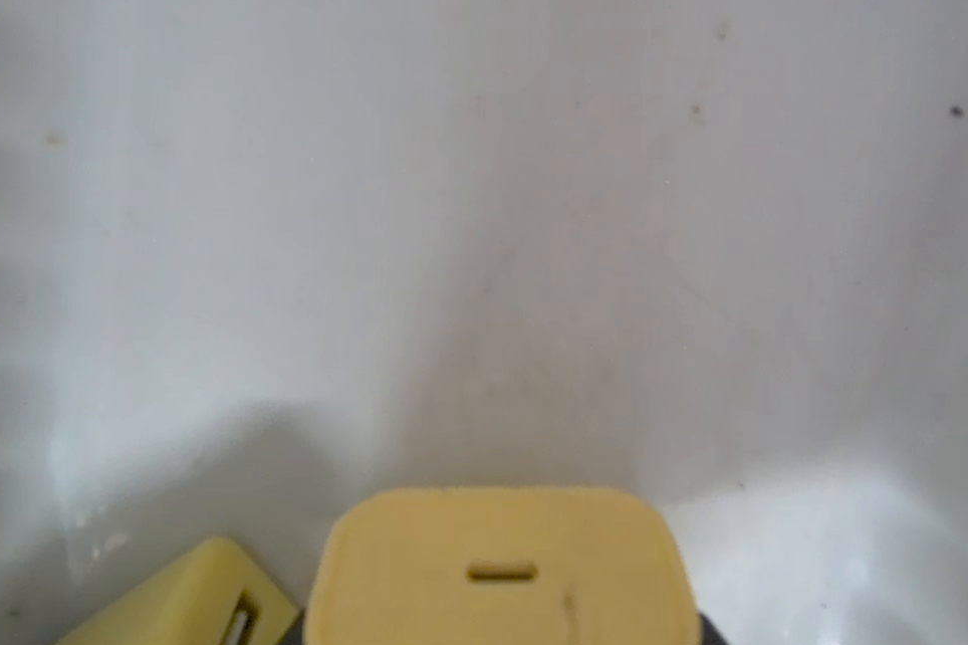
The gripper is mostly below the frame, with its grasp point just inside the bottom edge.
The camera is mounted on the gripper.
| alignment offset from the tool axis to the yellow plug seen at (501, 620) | Right by 0.0 cm / up by 2.2 cm |
